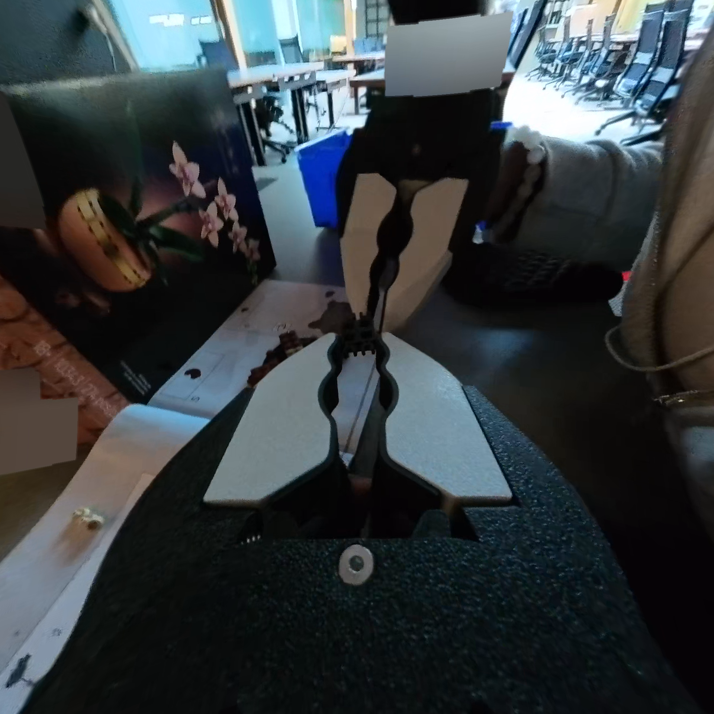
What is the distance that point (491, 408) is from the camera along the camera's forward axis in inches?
3.39

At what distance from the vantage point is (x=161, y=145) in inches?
8.54

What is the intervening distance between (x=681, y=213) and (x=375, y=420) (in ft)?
0.712

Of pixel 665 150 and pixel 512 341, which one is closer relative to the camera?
pixel 665 150

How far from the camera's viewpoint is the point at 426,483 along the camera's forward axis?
66 millimetres

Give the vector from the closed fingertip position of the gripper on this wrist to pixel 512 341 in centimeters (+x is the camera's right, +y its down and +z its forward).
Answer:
(14.1, -0.6, 12.8)

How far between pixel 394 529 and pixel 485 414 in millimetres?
112

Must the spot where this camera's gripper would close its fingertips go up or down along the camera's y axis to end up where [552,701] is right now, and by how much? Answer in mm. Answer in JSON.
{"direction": "down", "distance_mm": 51}

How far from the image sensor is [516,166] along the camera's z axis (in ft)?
0.690

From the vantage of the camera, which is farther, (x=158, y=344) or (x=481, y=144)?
(x=158, y=344)

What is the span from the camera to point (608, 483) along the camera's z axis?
18.1cm

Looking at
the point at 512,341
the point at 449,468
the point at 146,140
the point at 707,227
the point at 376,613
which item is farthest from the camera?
the point at 512,341

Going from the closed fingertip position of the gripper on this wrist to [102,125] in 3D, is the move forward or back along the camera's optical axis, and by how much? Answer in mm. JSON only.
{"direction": "forward", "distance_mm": 37}

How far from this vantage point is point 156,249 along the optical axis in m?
0.227

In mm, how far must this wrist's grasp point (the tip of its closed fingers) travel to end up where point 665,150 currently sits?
214

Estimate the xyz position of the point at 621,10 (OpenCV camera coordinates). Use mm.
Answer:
(3669, -4810, 4160)

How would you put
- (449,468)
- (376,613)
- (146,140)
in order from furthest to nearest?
(146,140) → (449,468) → (376,613)

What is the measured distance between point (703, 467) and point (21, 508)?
1.360 ft

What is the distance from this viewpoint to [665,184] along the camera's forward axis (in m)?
0.176

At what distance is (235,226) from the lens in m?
0.304

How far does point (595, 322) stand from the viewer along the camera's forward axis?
284mm

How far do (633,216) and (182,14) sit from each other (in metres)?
5.360

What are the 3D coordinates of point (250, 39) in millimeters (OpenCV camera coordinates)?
(-1419, -4212, 3975)

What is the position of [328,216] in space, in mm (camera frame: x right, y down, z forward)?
(-41, -206, 439)

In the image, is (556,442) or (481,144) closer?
(481,144)

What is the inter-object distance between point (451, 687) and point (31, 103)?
0.883 ft

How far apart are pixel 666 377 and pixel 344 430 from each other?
209 mm
